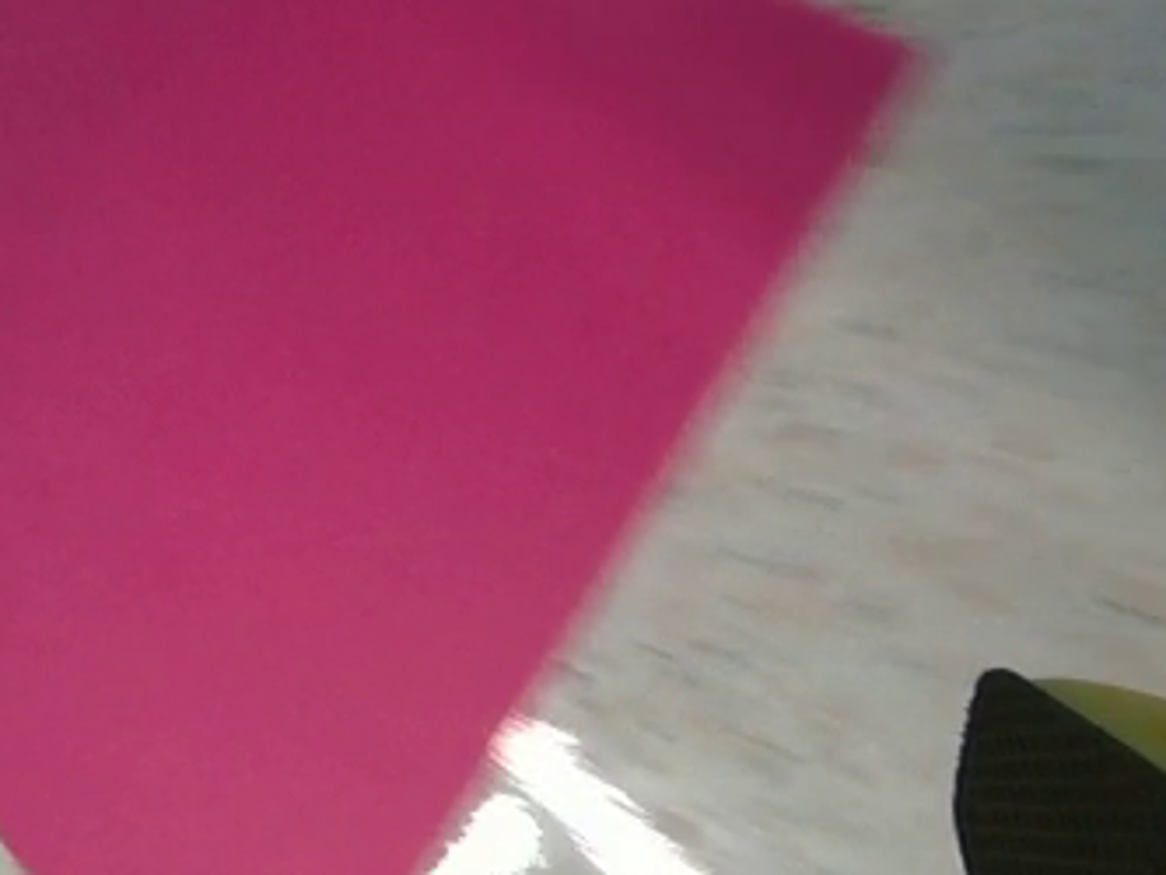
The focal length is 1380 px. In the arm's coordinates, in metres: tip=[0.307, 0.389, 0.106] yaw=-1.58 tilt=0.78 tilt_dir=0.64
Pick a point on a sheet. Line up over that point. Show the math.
Sheet: at (271, 330)
Going straight down, the gripper lands at: (788, 596)
Gap right in the picture: about -0.080 m
Gap up in the picture: about 0.037 m
Picture right, in the arm's axes = (cos(yaw), sin(yaw)) = (cos(-1.58), sin(-1.58)) = (-0.009, -1.000)
Picture up, in the arm's axes = (-sin(yaw), cos(yaw)) = (1.000, -0.009)
Move = gap right * picture right + gap up * picture up = -0.080 * (-0.009, -1.000) + 0.037 * (1.000, -0.009) = (0.038, 0.080) m
Target = tip + move = (0.307, 0.389) + (0.038, 0.080) = (0.345, 0.469) m
Length of the move = sqrt(0.038^2 + 0.080^2) = 0.089 m
Lined up before the move (within 0.02 m)? 0.089 >= 0.02, so no
